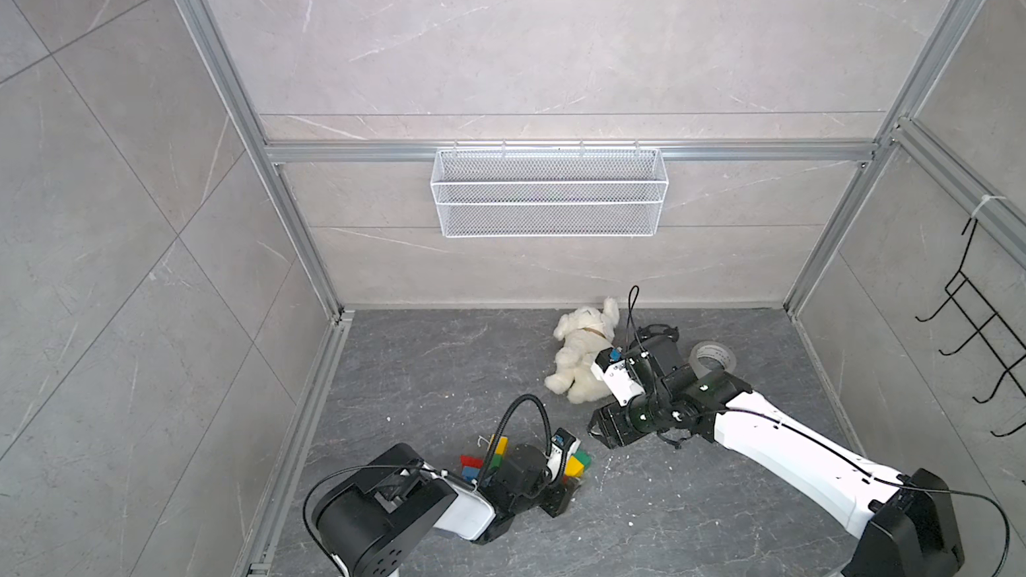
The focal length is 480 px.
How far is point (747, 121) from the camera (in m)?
0.905
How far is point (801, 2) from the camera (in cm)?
76.0
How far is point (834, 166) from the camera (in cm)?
98.0
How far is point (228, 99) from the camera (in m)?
0.842
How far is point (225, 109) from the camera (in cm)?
85.1
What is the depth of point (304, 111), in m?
0.894
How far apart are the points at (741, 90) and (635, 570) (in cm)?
87.1
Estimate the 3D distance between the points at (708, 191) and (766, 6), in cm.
33.3
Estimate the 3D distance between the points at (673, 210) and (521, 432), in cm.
58.0
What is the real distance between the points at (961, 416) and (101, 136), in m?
1.332
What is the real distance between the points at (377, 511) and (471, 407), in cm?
54.9
